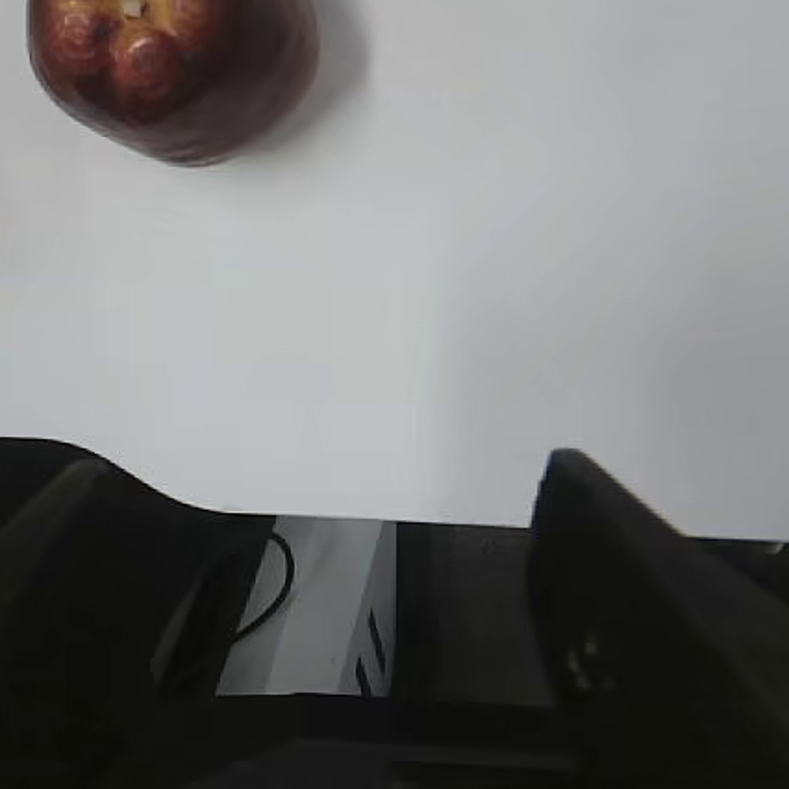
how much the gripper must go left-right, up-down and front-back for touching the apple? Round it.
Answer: left by 3 cm, up by 5 cm, forward by 10 cm
